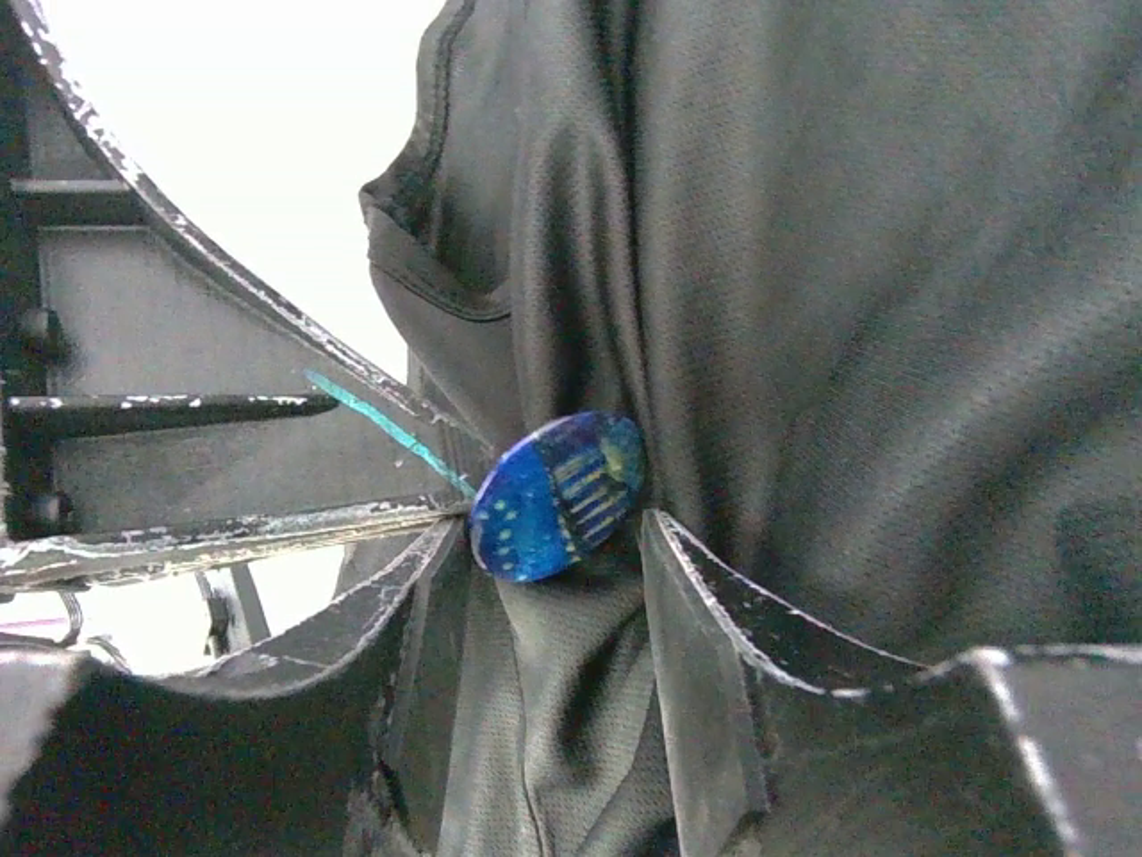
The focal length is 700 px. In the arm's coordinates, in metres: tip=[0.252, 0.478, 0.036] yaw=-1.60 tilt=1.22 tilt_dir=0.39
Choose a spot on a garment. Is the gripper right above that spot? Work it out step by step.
Garment: at (818, 240)
Spot straight below the gripper: (558, 527)
Offset right in the picture ≈ 0.054 m
Offset up in the picture ≈ 0.052 m
Picture right, in the arm's axes = (cos(yaw), sin(yaw)) = (cos(-1.60), sin(-1.60)) = (-0.029, -1.000)
Picture up, in the arm's axes = (-sin(yaw), cos(yaw)) = (1.000, -0.029)
Move = offset right × picture right + offset up × picture up = 0.054 × (-0.029, -1.000) + 0.052 × (1.000, -0.029) = (0.050, -0.056) m
Target = tip + move = (0.252, 0.478) + (0.050, -0.056) = (0.302, 0.422) m
Length of the move = √(0.050² + (-0.056)²) = 0.075 m
Lined up (within 0.02 m)? 0.075 ≥ 0.02, so no
